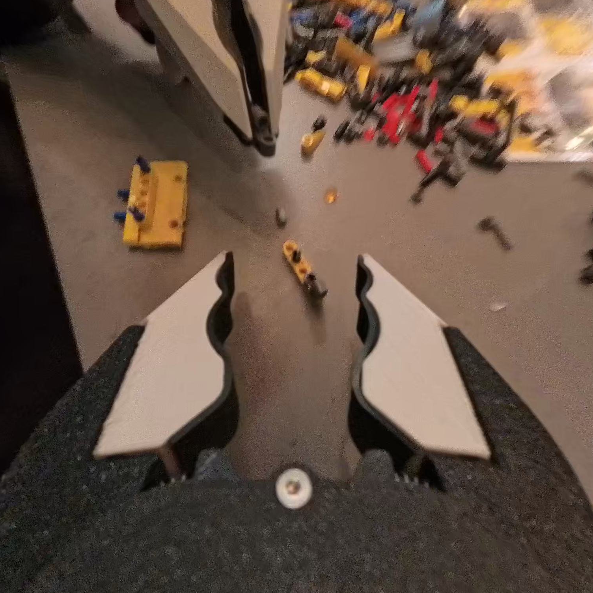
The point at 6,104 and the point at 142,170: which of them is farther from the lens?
I'd go with the point at 6,104.

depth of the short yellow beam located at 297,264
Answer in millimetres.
179 mm from the camera.

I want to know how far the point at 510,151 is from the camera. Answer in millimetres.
217 mm from the camera.

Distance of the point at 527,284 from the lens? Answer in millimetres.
It's about 187 mm away.

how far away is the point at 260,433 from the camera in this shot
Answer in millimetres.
It's 161 mm away.

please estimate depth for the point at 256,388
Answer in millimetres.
Estimated at 167 mm.

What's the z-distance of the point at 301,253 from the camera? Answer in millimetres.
That's 190 mm.

